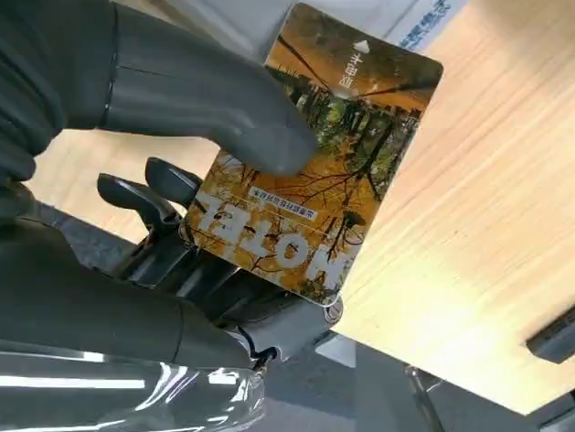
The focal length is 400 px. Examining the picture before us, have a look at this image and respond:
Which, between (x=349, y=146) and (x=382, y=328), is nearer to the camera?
(x=349, y=146)

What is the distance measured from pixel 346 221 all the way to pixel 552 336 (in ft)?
1.216

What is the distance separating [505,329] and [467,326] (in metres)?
0.050

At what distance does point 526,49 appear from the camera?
20.2 centimetres

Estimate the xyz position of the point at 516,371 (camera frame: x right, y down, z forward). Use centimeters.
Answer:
(25.7, 17.4, 42.8)

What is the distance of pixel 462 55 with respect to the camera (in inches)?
7.79

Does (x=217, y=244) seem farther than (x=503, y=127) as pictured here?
No

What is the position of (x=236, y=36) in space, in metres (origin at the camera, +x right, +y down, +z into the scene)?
(-0.020, -0.072, 0.159)

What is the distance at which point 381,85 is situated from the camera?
126 mm

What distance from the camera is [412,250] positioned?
0.910 ft

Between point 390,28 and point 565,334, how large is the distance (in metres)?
0.367

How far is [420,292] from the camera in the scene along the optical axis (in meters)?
0.308

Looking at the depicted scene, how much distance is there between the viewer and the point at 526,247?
30.2 centimetres

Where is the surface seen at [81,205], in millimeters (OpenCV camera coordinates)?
(-107, -5, 211)

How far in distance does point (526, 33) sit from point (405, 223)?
0.413ft

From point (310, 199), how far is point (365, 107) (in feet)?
0.113

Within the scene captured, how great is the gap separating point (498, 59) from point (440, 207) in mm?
95

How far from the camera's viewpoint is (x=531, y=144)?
0.794ft

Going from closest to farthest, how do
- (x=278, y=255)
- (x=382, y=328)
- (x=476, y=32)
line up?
(x=278, y=255) → (x=476, y=32) → (x=382, y=328)

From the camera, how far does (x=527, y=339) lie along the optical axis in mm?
391

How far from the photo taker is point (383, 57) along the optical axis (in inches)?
5.04

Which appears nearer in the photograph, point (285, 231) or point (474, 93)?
point (285, 231)

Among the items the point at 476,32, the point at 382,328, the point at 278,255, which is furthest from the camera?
the point at 382,328
